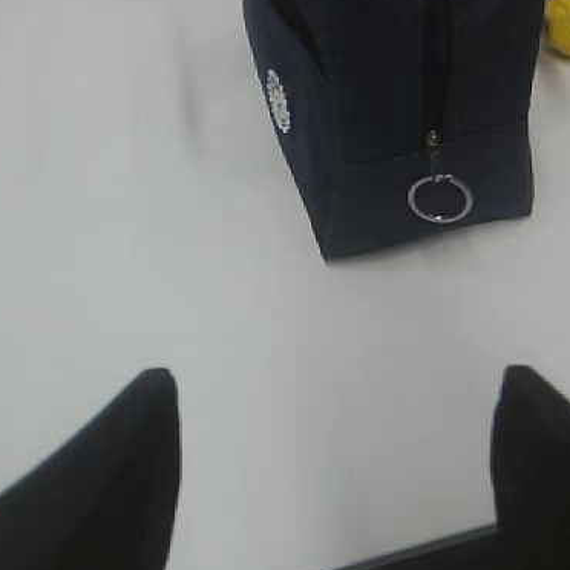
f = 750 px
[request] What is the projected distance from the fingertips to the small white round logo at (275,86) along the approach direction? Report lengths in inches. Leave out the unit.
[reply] 12.3
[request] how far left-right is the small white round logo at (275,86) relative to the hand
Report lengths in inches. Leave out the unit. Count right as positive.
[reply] -1.2
